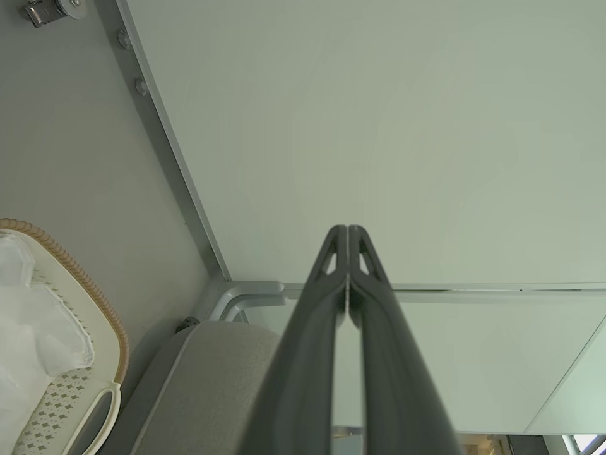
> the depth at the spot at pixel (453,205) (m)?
0.675
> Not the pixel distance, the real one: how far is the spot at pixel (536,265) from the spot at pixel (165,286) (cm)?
94.2
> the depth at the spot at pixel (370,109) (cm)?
58.2
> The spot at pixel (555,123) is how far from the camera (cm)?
51.7
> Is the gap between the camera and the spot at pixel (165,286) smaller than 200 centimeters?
Yes
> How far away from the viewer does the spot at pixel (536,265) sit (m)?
0.735
